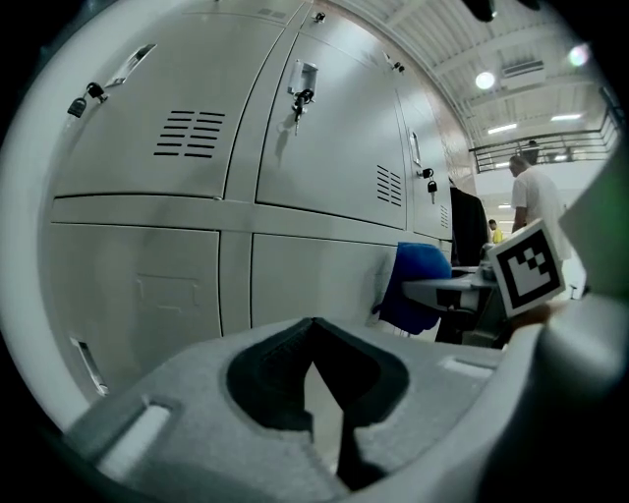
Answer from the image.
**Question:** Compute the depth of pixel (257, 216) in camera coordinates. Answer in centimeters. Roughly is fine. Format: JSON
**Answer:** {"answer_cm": 14}

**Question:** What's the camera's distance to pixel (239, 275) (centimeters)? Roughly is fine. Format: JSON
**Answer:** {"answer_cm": 14}

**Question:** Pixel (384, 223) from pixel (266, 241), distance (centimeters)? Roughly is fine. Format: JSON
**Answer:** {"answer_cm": 18}

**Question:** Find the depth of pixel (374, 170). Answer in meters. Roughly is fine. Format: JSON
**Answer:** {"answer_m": 0.21}

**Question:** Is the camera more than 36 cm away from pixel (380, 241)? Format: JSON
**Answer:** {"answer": false}

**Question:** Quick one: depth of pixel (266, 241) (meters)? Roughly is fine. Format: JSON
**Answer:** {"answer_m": 0.15}

